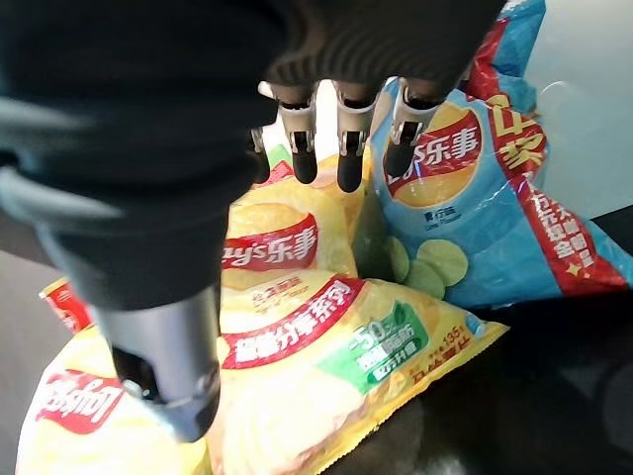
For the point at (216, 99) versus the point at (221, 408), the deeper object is the point at (221, 408).
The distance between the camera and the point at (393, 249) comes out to 238 millimetres.
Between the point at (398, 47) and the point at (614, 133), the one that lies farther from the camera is the point at (614, 133).
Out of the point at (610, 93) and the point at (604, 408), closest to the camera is the point at (604, 408).
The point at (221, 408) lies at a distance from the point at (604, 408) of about 186 millimetres.
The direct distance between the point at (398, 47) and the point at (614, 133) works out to 227 millimetres.
